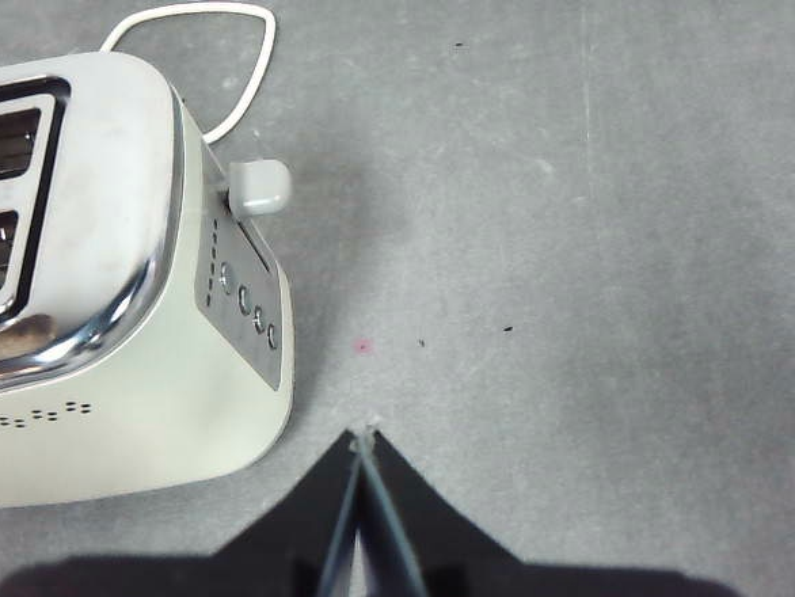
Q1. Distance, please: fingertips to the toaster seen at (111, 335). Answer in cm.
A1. 11.8

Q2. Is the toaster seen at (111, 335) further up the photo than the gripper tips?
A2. yes

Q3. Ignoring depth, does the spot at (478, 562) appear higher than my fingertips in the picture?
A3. no

